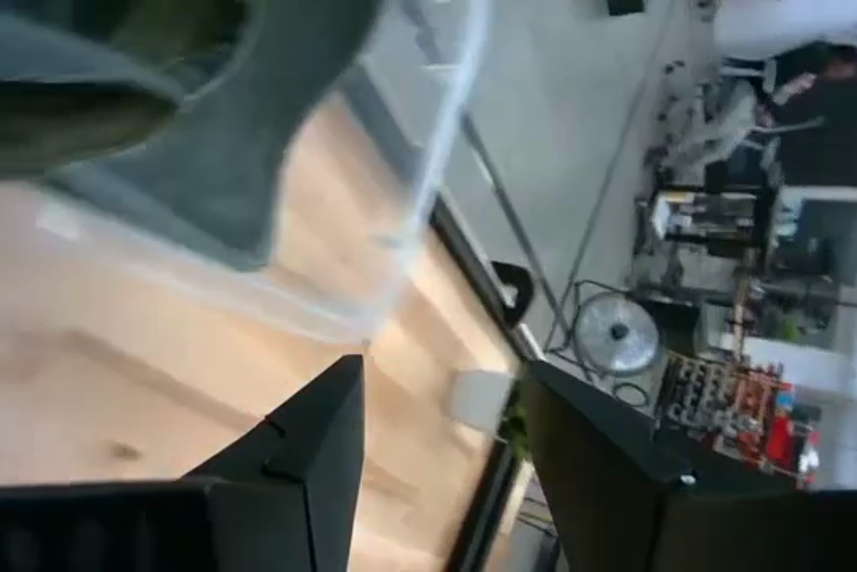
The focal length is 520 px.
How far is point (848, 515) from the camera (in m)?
0.038
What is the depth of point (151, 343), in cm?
29.1
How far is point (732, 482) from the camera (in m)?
0.060
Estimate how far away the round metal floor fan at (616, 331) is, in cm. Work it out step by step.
True size: about 50.4 cm
Edge pixels: (616, 293), (616, 375)
Apparent size = 375 - 293 = 82 px
Distance = focal length * true size / apparent size = 520 * 50.4 / 82 = 319.6 cm
